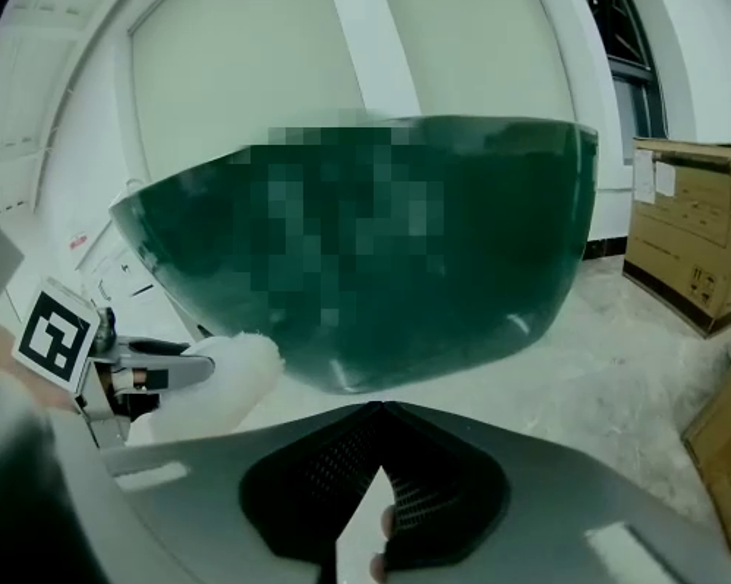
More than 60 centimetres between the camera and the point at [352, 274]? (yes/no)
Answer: no
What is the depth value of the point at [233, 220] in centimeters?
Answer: 28.5
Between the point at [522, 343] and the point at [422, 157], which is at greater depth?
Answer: point at [522, 343]
